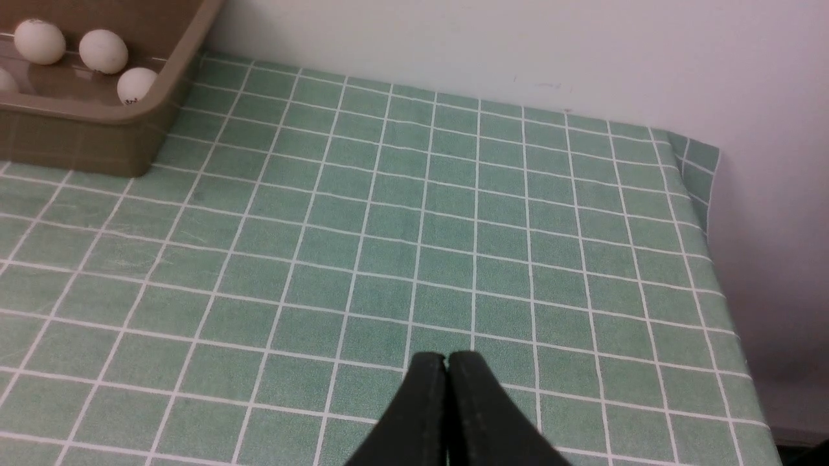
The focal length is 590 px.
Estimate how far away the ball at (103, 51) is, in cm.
54.7
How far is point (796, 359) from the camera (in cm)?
102.6
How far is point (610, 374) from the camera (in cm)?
44.0
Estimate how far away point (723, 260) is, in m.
0.83
